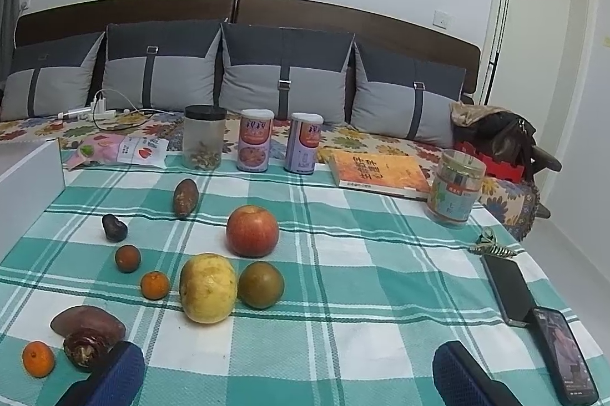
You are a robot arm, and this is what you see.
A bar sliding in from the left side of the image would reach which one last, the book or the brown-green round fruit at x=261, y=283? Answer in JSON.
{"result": "the book"}

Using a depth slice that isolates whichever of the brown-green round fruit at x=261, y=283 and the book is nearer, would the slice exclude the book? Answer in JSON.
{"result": "yes"}

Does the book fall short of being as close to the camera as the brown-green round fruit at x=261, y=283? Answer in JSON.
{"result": "yes"}

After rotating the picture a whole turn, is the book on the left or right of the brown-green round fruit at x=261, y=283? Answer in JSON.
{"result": "right"}

